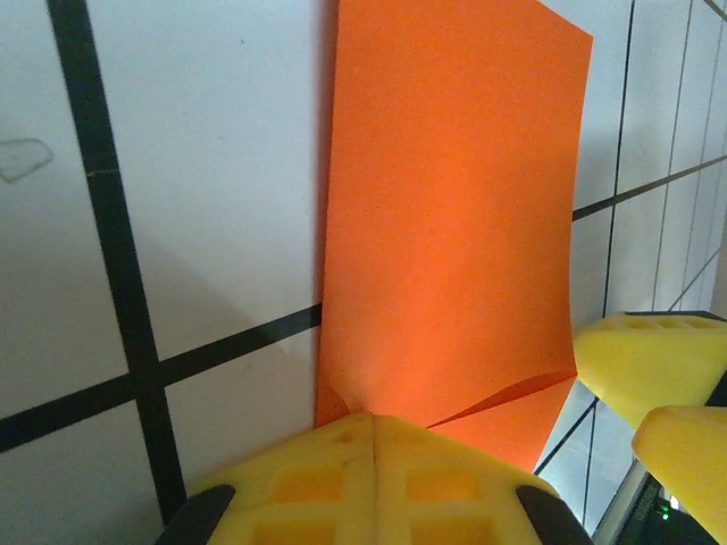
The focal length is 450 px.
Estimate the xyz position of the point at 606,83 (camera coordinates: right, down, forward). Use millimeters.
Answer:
(92, -72, 168)

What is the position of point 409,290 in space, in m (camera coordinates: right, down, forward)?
(0.010, 0.003, 0.098)

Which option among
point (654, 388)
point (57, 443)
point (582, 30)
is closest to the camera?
point (57, 443)

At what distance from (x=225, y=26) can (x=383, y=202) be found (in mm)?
40

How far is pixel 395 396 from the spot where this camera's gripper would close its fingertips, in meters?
0.011

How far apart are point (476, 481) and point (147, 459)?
1.90 inches

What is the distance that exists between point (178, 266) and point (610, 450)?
28.6 centimetres

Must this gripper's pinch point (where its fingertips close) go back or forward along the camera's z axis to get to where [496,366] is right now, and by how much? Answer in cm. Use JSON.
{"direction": "forward", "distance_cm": 3.6}

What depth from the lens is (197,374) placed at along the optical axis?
0.067 metres

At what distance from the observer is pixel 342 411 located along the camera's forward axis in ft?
0.292

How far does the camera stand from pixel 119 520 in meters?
0.062

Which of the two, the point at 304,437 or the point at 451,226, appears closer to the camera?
the point at 304,437

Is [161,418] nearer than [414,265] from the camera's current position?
Yes

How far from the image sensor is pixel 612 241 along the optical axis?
204 mm

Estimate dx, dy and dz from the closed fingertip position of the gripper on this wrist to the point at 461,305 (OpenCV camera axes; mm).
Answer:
(24, -26, 19)

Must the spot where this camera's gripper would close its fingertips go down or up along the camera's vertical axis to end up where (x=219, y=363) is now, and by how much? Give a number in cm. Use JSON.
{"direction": "up", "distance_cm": 2.0}

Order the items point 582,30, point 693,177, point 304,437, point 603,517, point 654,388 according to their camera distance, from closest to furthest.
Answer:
point 304,437, point 582,30, point 654,388, point 603,517, point 693,177

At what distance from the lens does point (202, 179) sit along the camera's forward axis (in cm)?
6.3

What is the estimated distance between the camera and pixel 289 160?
73 mm

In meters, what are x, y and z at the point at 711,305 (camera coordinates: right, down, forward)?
(0.422, 0.037, 0.536)

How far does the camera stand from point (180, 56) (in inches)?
2.28

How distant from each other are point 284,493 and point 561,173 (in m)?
0.124

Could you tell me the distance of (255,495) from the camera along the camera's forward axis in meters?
0.062

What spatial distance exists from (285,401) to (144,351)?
0.091ft

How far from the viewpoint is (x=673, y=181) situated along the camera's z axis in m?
0.273

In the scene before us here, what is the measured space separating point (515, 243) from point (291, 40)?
8.4 centimetres

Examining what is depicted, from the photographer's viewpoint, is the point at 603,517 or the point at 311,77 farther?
the point at 603,517
